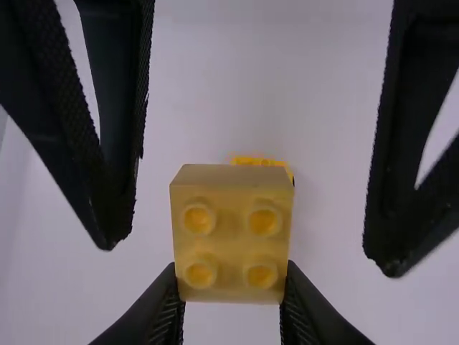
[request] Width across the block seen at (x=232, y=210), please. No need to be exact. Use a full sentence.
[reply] The span of the block seen at (x=232, y=210) from edge to edge is 3 centimetres.
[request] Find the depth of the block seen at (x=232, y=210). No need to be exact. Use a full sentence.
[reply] Looking through the camera, the block seen at (x=232, y=210) is about 7 centimetres away.
